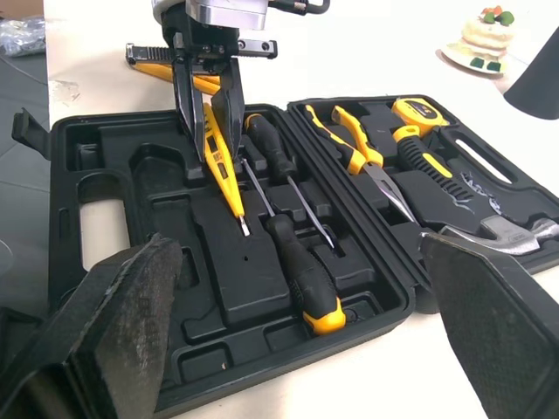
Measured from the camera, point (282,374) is 17.1 centimeters away.
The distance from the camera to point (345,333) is 18.2 centimeters.
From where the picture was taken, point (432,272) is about 9.3 centimeters away.
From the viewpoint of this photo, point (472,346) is 7.5 centimeters away.
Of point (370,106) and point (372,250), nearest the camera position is point (372,250).
